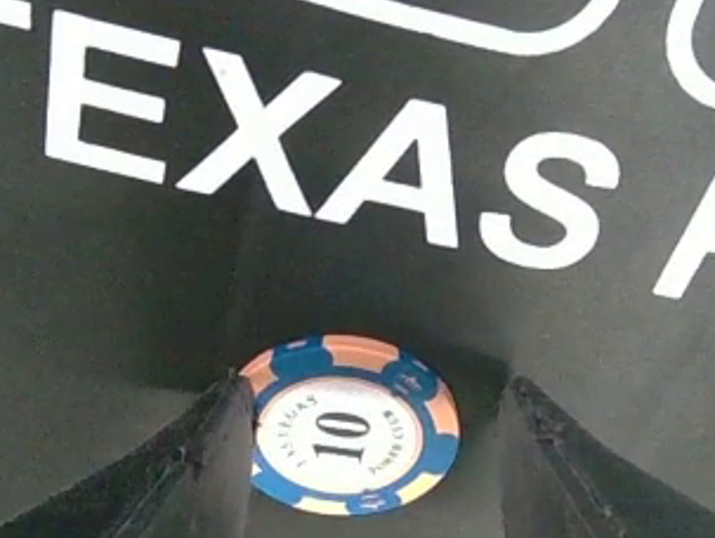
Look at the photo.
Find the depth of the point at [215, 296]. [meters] ~0.143 meters
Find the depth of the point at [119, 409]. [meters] ~0.158 meters
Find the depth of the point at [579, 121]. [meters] ~0.124 meters
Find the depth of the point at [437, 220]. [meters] ~0.134 meters
